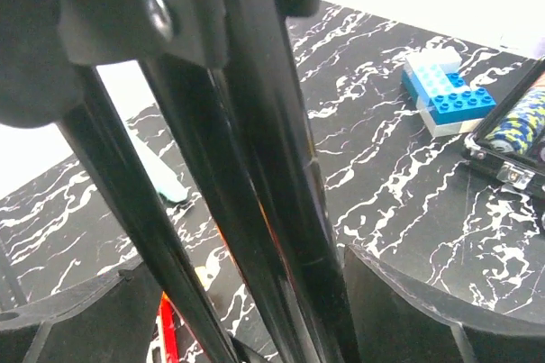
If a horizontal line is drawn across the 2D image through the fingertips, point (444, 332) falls below it.
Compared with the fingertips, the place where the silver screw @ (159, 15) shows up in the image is higher.
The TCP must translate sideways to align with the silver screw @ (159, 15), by 1.1 cm left.
